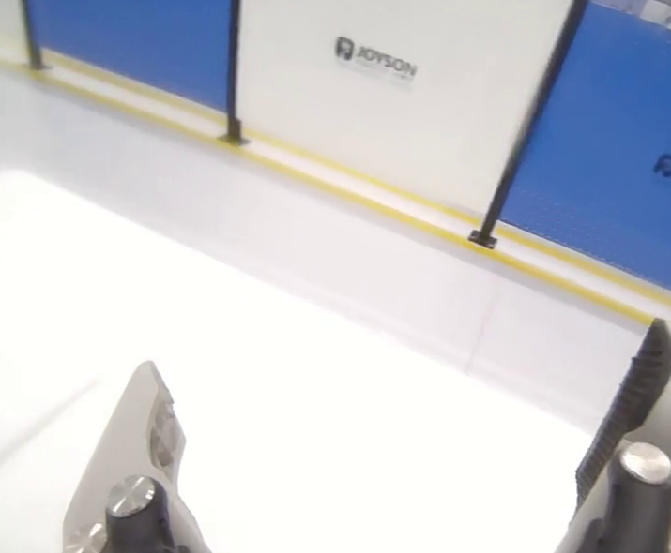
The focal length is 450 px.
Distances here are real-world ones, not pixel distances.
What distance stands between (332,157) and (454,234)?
767 millimetres

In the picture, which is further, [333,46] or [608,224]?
[333,46]

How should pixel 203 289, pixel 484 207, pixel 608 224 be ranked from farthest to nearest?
1. pixel 484 207
2. pixel 608 224
3. pixel 203 289

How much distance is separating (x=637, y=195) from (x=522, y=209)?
489 mm

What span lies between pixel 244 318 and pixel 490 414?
305mm

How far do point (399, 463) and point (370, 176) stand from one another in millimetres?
2080

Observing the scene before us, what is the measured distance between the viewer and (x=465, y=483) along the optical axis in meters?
0.39

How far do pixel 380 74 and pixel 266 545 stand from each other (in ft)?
6.98

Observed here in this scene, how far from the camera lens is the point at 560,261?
2038 millimetres

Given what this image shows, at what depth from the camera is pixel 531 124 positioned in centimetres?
188.6

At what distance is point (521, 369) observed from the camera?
1436mm

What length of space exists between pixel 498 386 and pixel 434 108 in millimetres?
1312

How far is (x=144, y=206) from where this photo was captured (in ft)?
6.46

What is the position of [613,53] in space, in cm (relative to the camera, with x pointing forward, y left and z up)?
(166.4, -104.4, 85.5)

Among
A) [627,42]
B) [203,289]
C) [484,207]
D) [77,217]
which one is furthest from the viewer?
[484,207]

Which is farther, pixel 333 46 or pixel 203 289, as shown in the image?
pixel 333 46

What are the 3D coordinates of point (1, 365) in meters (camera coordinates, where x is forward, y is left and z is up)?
(0.440, 0.308, -0.083)

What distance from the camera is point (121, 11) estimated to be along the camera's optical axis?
8.661 ft

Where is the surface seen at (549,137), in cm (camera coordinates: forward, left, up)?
(187.9, -89.5, 59.5)

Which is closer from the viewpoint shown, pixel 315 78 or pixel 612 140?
pixel 612 140

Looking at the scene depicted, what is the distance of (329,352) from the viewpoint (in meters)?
0.52

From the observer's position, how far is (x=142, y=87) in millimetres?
2805

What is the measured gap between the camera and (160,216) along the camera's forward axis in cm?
191.7
